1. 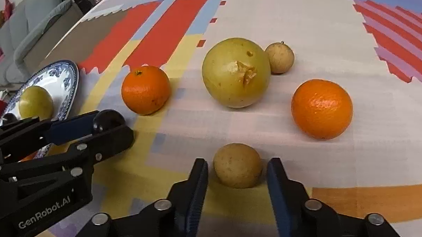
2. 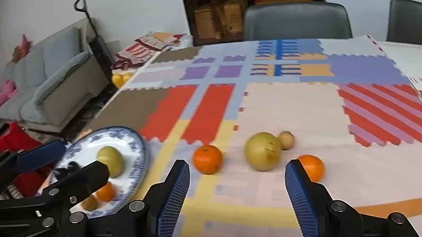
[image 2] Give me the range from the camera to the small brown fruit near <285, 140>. Looks like 0.292 m.
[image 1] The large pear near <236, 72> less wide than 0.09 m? Yes
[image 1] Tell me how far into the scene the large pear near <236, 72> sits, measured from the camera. It's about 0.130 m away.
